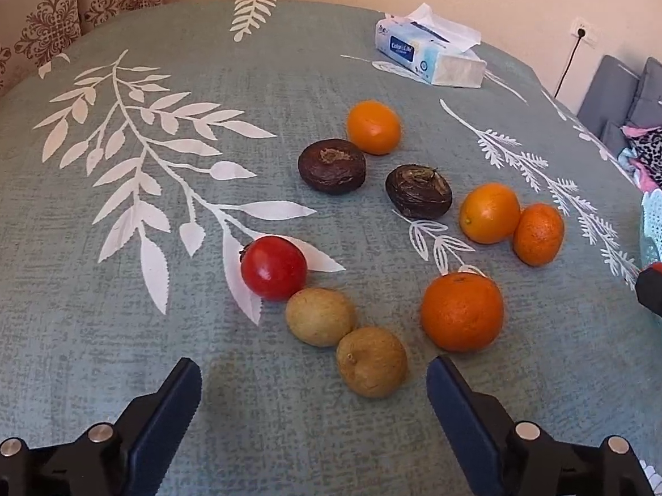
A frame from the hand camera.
The width across the tan-brown round fruit at pixel (372, 360) works out to 1.0 in.
Out of the tan-brown round fruit at pixel (372, 360) and the red tomato at pixel (275, 265), the one further from the camera is the red tomato.
